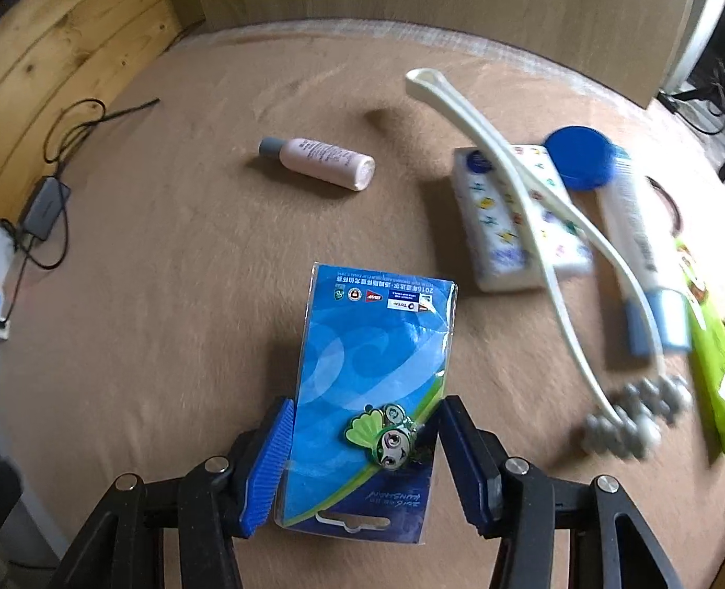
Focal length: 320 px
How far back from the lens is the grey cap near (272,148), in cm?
Roughly 17.8 cm

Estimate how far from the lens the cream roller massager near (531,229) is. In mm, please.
Roughly 124 mm

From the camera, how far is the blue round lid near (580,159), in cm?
Roughly 14.1 cm

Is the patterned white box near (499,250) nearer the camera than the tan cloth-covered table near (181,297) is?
Yes

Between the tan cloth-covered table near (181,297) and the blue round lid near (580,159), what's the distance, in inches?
Roughly 9.7 in

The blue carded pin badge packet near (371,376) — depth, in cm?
Roughly 11.0 cm

